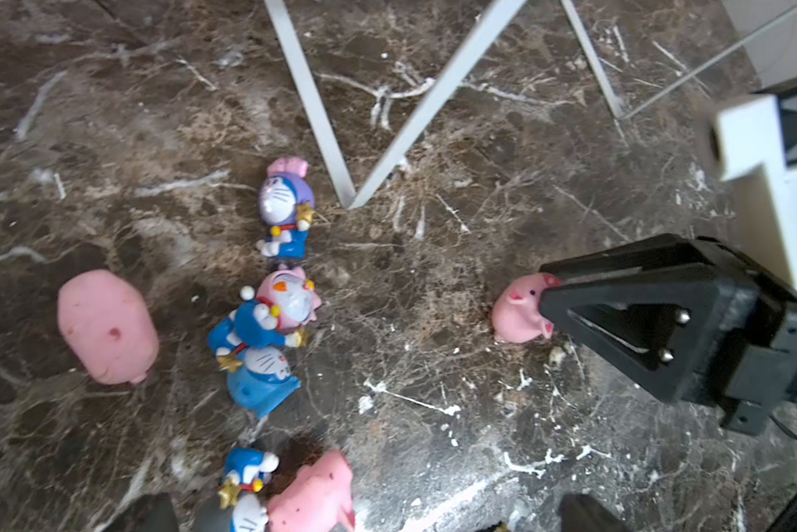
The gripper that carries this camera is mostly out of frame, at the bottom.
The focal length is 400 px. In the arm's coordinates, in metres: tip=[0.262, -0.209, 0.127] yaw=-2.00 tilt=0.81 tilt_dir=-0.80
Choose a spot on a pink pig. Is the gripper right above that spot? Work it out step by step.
Pink pig: pixel (315, 504)
Going straight down, the gripper lands at: (281, 456)
Gap right in the image ≈ 0.010 m
Gap up in the image ≈ -0.015 m
Image right, in the arm's axes = (cos(yaw), sin(yaw)) = (cos(-2.00), sin(-2.00)) = (-0.416, -0.909)
Image up, in the arm's axes = (-sin(yaw), cos(yaw)) = (0.909, -0.416)
Move = gap right × image right + gap up × image up = 0.010 × (-0.416, -0.909) + (-0.015) × (0.909, -0.416) = (-0.018, -0.003) m
Target = tip + move = (0.262, -0.209) + (-0.018, -0.003) = (0.244, -0.212) m
Distance to move = √((-0.018)² + (-0.003)²) = 0.018 m
Lined up (within 0.02 m)? 0.018 < 0.02, so yes
